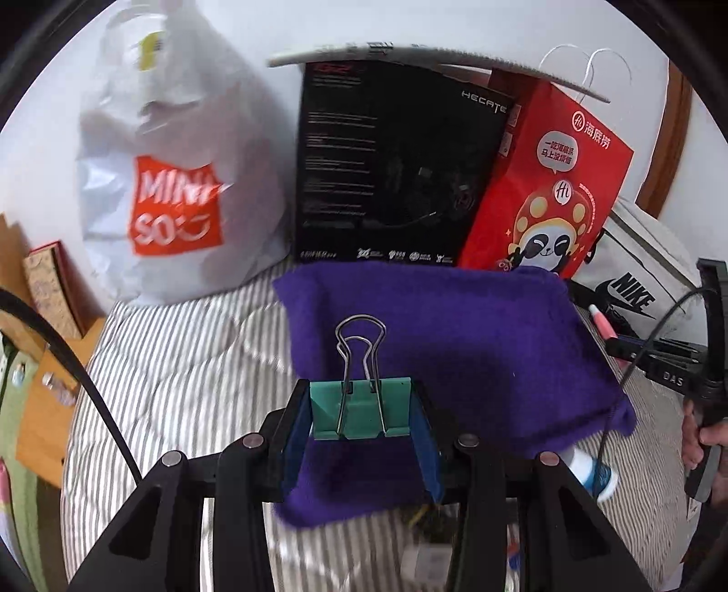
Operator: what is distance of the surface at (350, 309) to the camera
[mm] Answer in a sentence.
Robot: That's 268 millimetres.
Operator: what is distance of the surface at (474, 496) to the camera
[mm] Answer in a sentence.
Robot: That's 52 millimetres.
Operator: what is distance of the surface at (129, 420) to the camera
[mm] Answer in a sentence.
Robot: That's 165 millimetres.
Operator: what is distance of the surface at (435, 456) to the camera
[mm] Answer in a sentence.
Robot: That's 70 millimetres.
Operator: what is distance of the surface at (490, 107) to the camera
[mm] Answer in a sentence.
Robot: That's 197 millimetres.
